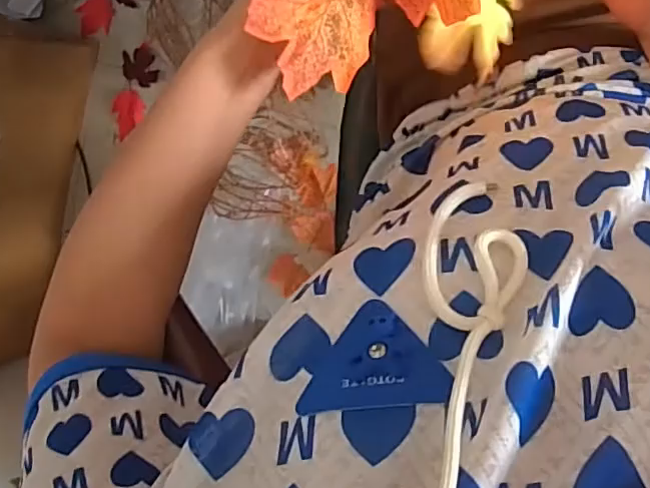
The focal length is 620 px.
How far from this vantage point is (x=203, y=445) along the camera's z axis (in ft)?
0.71

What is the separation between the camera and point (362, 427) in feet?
0.67

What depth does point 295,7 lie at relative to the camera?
29.0 centimetres

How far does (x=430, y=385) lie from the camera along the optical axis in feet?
0.68

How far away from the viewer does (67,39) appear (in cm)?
122.2

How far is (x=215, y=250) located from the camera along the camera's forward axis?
3.649 feet

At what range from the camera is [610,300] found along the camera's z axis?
0.21m

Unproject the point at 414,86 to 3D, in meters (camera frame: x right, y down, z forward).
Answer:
(0.063, -0.115, 0.439)

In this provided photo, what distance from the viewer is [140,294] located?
0.34 meters

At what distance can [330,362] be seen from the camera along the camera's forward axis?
0.753ft
